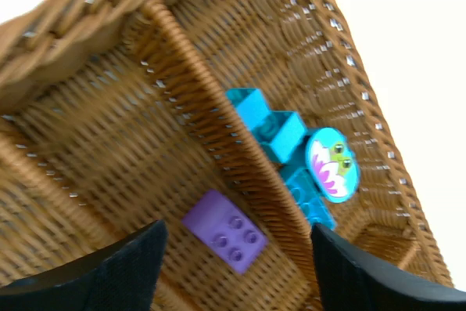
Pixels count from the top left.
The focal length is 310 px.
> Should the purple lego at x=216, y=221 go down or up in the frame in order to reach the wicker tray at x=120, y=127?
up
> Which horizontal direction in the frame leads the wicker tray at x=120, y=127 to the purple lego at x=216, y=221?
right
